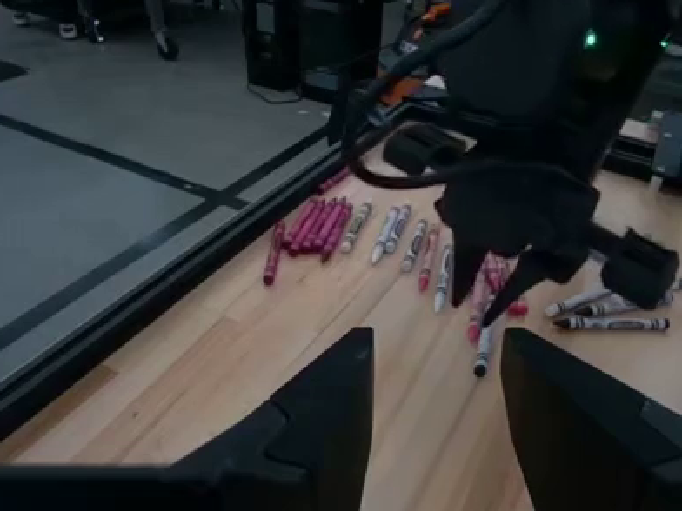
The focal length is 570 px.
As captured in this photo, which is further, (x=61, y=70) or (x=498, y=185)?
(x=61, y=70)

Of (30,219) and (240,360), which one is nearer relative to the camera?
(240,360)

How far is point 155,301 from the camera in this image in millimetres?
416

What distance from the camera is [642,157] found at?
623mm

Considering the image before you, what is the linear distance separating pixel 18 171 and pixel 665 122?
7.609 ft

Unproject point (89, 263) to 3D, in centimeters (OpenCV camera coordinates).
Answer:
(-77.4, 2.5, 182.8)

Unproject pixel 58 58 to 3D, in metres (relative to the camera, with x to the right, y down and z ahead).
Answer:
(-1.594, -1.121, 3.357)

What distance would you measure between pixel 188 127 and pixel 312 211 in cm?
229.7

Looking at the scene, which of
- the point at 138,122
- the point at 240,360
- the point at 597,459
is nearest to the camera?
the point at 597,459

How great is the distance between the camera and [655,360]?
38.6 centimetres

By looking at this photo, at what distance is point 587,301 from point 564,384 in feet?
1.284

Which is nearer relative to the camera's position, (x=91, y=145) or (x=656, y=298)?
(x=656, y=298)

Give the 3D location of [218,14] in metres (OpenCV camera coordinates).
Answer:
(-0.873, -1.739, 4.167)

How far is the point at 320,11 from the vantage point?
271.6 centimetres

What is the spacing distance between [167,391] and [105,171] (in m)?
2.146

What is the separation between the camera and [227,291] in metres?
0.446

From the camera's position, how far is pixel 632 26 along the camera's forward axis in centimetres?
23.1

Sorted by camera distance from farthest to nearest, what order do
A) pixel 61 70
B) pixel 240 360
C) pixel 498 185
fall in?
1. pixel 61 70
2. pixel 240 360
3. pixel 498 185

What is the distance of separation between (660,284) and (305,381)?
0.253 meters

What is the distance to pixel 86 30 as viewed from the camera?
3596 millimetres

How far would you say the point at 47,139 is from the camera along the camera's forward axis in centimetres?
252.2

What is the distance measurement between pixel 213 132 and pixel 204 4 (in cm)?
207.1

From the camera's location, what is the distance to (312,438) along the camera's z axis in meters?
0.064
